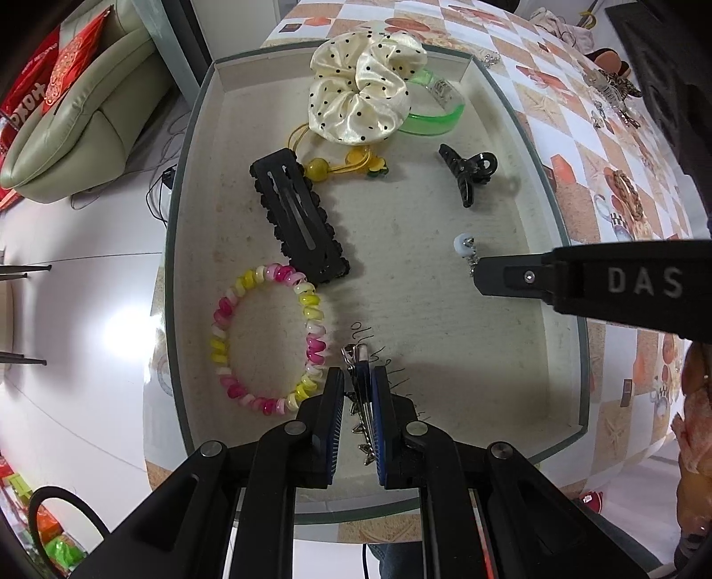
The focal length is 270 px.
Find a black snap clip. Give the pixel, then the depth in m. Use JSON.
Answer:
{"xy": [298, 214], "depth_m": 0.134}

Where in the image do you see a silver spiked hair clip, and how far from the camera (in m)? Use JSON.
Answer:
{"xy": [360, 414], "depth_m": 0.126}

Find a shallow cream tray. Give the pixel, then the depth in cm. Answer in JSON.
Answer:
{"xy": [512, 356], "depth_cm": 14.3}

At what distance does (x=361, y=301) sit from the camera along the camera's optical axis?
13.8cm

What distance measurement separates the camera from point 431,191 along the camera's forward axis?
15.1 cm

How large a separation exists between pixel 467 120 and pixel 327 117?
4.46 inches

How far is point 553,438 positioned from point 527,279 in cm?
10.2

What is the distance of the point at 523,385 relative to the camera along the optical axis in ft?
0.464

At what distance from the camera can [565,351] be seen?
0.427ft

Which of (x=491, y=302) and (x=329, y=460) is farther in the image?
(x=491, y=302)

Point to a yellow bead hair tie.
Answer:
(337, 167)

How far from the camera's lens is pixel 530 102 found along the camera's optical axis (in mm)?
182

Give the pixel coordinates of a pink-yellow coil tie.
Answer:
(267,343)

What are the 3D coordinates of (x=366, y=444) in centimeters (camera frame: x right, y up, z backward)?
(0.4, -7.2, -12.8)

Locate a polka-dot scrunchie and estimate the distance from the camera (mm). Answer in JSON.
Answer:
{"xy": [360, 98], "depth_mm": 122}

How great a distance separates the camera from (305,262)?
13.3 centimetres

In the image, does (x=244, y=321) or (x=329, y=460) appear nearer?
(x=329, y=460)

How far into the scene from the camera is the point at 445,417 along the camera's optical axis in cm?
13.5

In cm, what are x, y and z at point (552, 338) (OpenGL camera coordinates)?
(12.2, -2.1, -14.1)

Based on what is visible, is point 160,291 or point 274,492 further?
point 160,291

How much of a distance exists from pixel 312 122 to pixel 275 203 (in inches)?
2.19

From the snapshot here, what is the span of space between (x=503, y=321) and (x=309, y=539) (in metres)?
0.178

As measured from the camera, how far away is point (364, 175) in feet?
0.484
